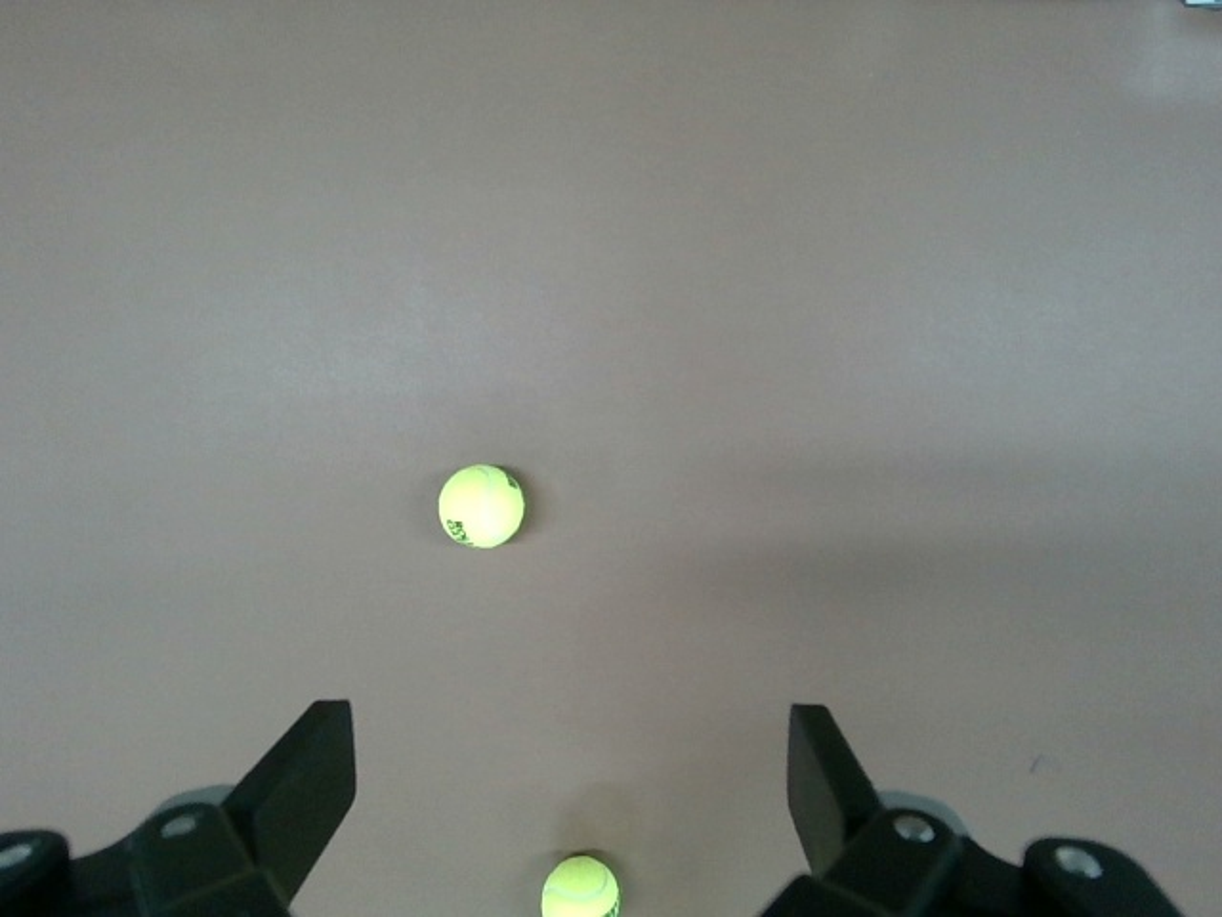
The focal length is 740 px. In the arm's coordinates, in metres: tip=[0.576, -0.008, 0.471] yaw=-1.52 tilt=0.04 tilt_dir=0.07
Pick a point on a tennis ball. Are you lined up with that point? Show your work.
Tennis ball: pixel (482, 505)
Where the gripper would land: (606, 510)
Gap right in the image ~ -0.096 m
Gap up in the image ~ 0.013 m
Image right, in the arm's axes = (cos(yaw), sin(yaw)) = (cos(-1.52), sin(-1.52)) = (0.051, -0.999)
Image up, in the arm's axes = (-sin(yaw), cos(yaw)) = (0.999, 0.051)
Move = gap right * image right + gap up * image up = -0.096 * (0.051, -0.999) + 0.013 * (0.999, 0.051) = (0.008, 0.097) m
Target = tip + move = (0.576, -0.008) + (0.008, 0.097) = (0.584, 0.089) m
Length of the move = sqrt(0.008**2 + 0.097**2) = 0.097 m
Lined up (within 0.02 m)? 0.097 >= 0.02, so no
